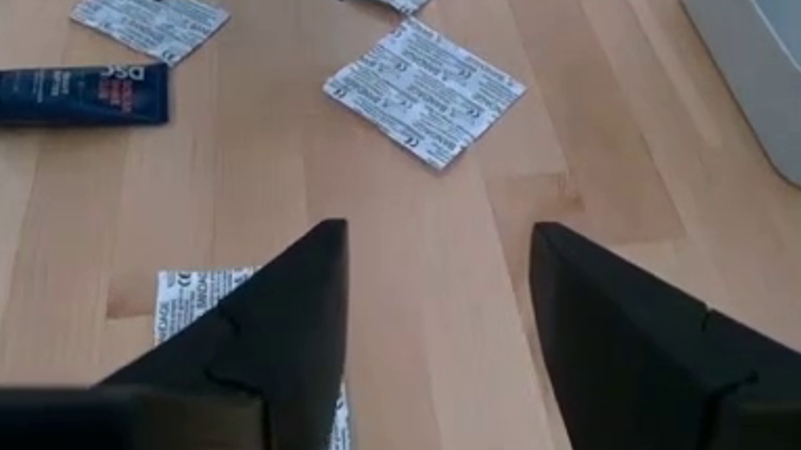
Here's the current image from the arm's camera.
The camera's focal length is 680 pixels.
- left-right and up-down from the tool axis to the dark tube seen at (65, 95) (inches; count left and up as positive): [7, -2]
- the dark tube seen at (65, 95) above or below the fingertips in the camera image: above
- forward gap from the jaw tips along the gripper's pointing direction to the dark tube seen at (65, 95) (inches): 10
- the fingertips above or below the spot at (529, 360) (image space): above
